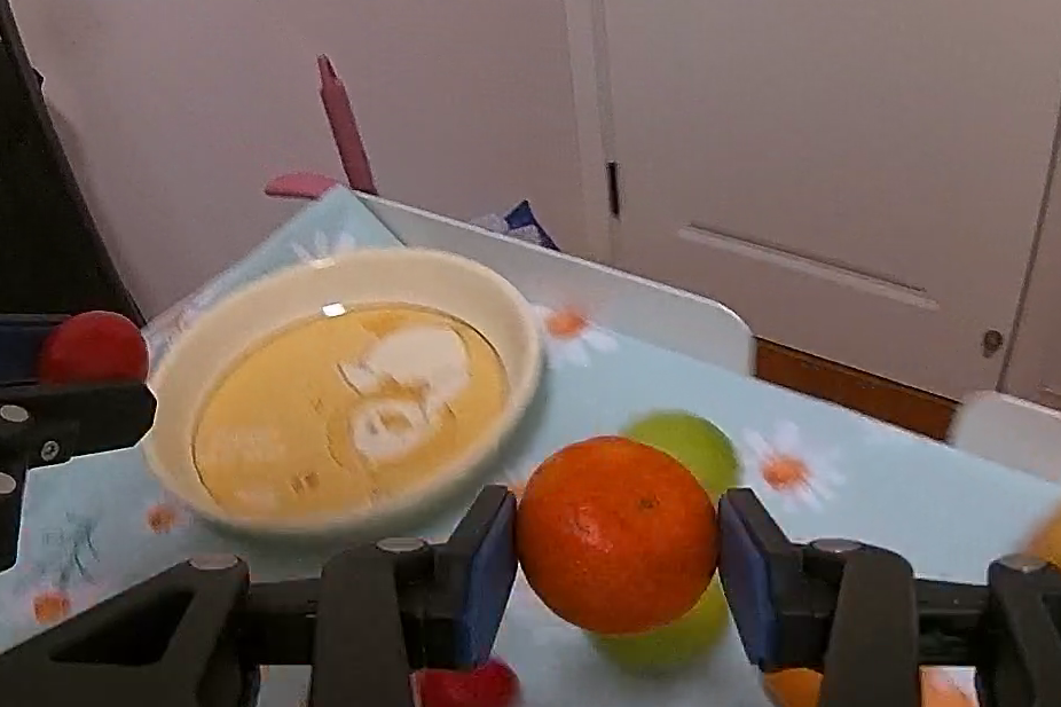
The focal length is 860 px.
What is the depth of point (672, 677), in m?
0.291
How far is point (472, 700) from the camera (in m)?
0.267
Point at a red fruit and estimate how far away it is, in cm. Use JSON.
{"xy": [93, 347], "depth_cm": 18.6}
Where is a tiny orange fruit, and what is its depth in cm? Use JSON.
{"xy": [614, 528], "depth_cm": 12.6}
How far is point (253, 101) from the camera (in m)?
0.952
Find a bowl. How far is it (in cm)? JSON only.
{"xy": [347, 285], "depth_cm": 47.1}
